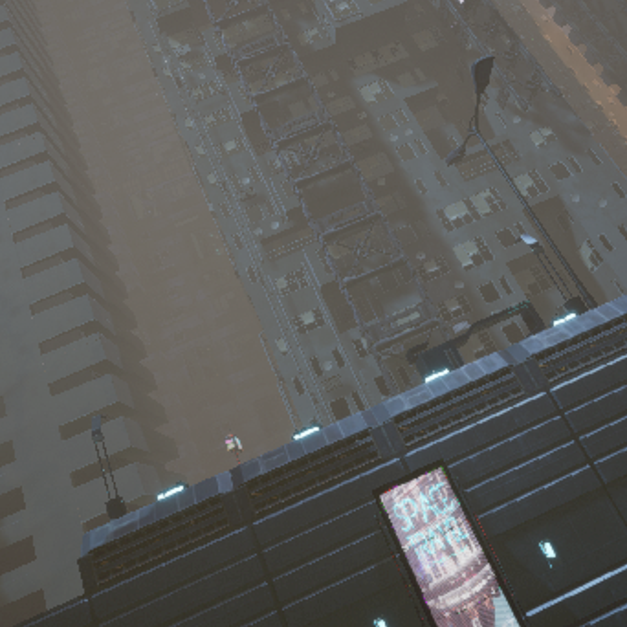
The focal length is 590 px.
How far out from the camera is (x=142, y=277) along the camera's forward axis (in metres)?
76.2

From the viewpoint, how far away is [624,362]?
22463 mm

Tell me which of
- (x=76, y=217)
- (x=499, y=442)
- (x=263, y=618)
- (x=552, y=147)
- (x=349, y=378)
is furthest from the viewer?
(x=76, y=217)

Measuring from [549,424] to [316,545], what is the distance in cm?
942

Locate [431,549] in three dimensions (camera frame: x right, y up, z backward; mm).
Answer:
(4007, -7960, -20784)

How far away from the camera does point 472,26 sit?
46.0 meters

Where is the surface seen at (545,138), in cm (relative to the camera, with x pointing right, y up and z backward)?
(1678, 1282, -4220)

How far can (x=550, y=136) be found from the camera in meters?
42.3

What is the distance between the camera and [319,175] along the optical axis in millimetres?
39225

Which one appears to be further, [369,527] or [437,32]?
[437,32]

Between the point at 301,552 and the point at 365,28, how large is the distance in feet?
126

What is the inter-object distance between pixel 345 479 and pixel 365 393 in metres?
15.1

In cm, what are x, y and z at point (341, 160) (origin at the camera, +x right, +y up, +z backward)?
(190, 1058, -3953)

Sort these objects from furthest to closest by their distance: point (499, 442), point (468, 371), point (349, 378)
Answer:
point (349, 378) → point (468, 371) → point (499, 442)

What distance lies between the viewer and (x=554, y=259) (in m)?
43.9

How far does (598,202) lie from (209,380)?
151 ft

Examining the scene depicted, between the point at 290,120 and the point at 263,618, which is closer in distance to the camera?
the point at 263,618

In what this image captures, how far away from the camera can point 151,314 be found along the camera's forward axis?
74416mm

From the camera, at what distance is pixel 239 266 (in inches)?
1710

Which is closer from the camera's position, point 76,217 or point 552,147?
point 552,147

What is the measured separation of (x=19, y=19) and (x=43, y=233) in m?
26.2

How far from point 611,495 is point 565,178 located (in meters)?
26.3

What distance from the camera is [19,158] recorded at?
43.9 meters
